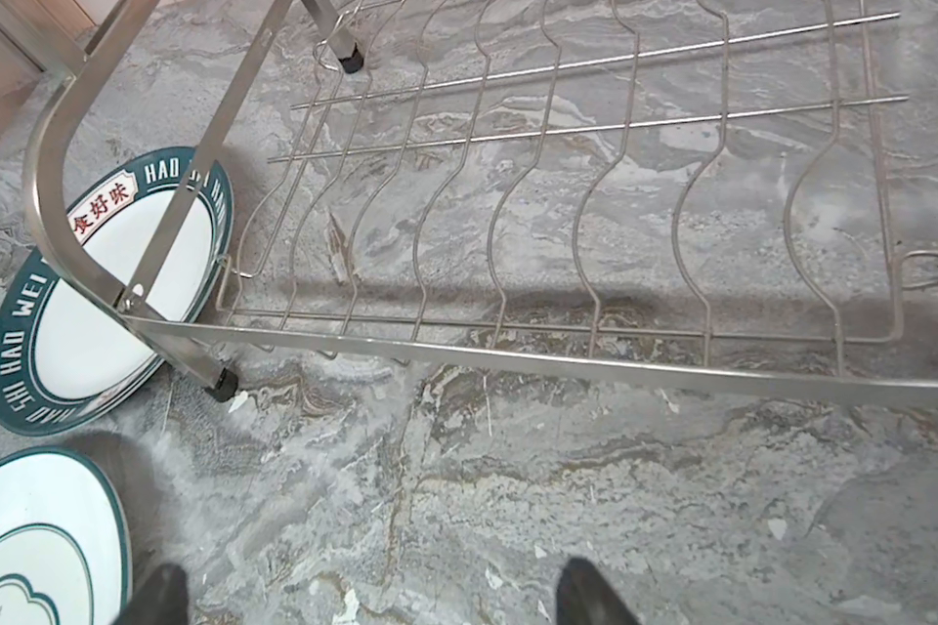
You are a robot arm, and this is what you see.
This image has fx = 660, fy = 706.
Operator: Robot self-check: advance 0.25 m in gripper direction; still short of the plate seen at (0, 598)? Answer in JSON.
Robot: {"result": false}
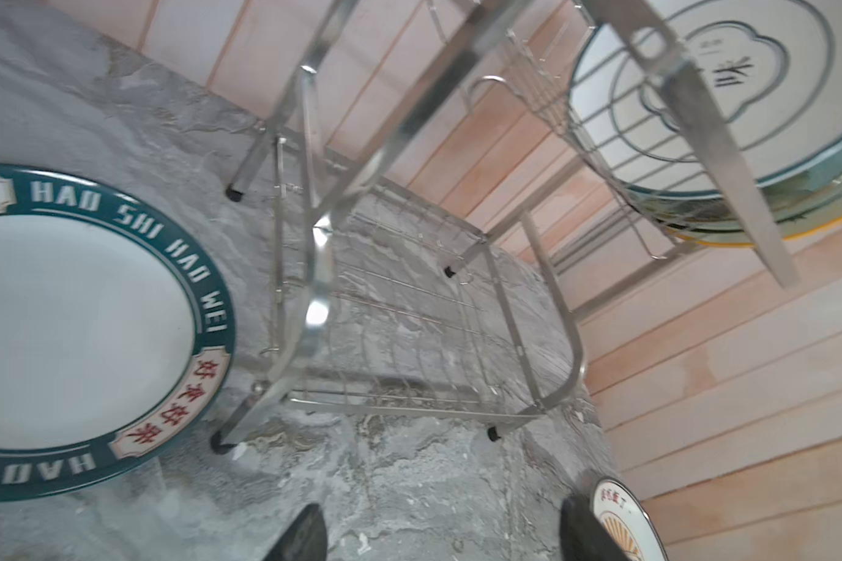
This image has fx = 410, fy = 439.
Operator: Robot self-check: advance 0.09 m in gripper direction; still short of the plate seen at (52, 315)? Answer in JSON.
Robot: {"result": true}
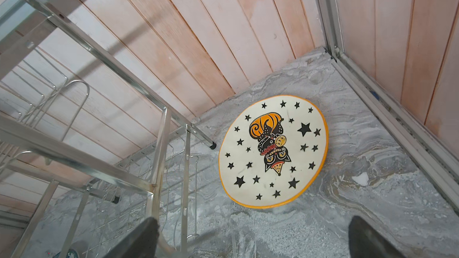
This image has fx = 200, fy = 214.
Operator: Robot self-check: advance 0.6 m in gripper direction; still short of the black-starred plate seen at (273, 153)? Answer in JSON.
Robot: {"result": false}
